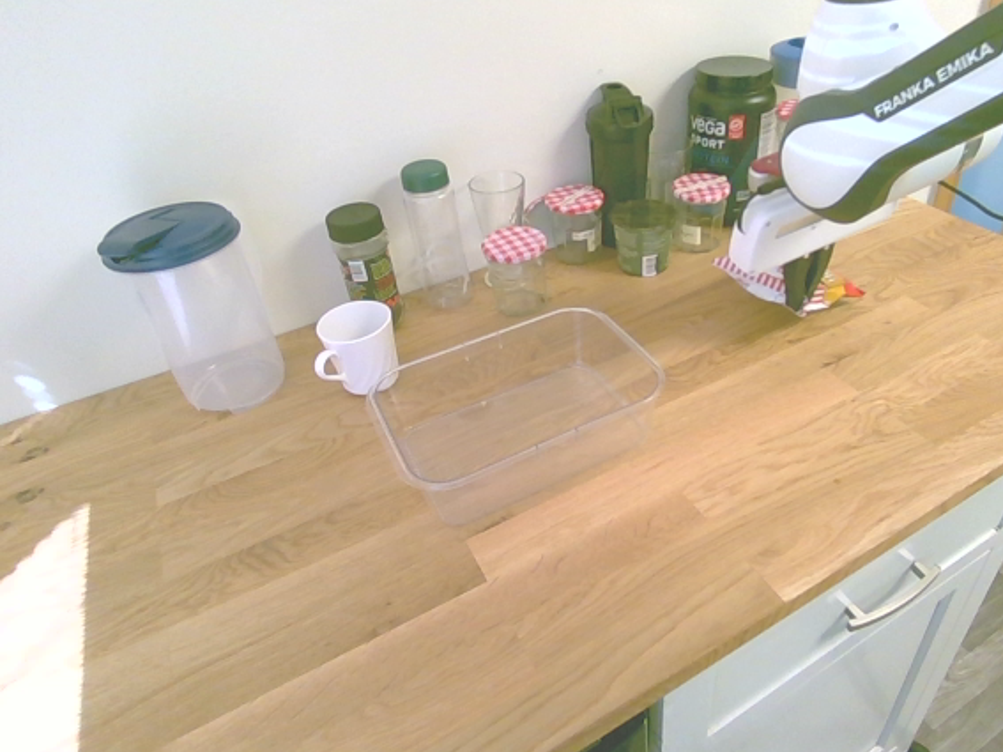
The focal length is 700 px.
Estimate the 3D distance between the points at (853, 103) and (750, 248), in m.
0.208
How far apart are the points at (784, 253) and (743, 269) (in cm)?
4.6
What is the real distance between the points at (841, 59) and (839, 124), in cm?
11.2
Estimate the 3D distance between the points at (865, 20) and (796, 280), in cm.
28.3
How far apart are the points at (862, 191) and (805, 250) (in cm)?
21.9
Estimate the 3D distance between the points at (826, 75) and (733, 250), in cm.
18.0
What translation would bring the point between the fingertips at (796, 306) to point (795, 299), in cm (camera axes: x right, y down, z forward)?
-0.9, -0.7, -2.0
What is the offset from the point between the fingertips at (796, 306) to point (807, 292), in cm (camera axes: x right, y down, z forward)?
0.2, -1.4, -3.0
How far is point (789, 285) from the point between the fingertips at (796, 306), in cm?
3.8
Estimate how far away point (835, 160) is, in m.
0.491
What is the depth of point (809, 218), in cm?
68.1
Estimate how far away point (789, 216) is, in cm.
66.1
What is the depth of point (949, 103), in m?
0.420
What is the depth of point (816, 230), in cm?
69.5
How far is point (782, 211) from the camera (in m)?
0.654
